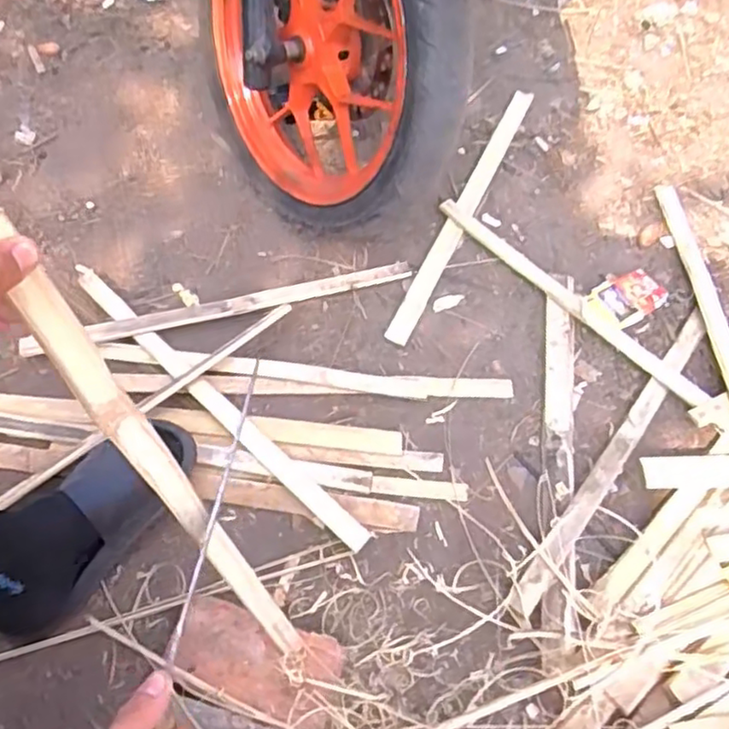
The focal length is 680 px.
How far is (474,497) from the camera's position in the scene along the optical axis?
81.1cm

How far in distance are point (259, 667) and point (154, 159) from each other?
0.78m

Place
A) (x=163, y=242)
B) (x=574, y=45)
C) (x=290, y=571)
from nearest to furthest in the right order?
(x=290, y=571)
(x=163, y=242)
(x=574, y=45)

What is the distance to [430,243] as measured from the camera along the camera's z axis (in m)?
1.01

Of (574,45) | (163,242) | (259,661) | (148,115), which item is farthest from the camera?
(574,45)

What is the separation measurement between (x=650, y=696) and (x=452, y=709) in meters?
0.20

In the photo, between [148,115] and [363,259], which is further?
[148,115]

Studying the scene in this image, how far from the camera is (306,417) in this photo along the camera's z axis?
85.7cm

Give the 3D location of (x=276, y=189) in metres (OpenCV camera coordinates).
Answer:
(-0.129, -0.256, 0.986)

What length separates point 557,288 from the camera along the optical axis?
0.96m

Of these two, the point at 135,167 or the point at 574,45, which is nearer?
the point at 135,167

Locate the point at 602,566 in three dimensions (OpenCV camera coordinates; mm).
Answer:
(271, 230, 769)

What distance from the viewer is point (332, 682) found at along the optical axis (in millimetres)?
675

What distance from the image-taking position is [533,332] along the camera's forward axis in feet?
3.07

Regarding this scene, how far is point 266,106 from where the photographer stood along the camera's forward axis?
1.00 meters

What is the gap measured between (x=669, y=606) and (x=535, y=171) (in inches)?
27.31

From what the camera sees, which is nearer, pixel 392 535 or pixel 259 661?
pixel 259 661

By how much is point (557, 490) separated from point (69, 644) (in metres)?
0.57

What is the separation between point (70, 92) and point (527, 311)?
836 mm

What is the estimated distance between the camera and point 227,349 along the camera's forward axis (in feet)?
2.79

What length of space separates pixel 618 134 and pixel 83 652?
3.625ft

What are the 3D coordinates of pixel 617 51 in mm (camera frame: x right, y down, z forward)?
(474, -586, 1266)

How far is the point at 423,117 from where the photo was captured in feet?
2.43
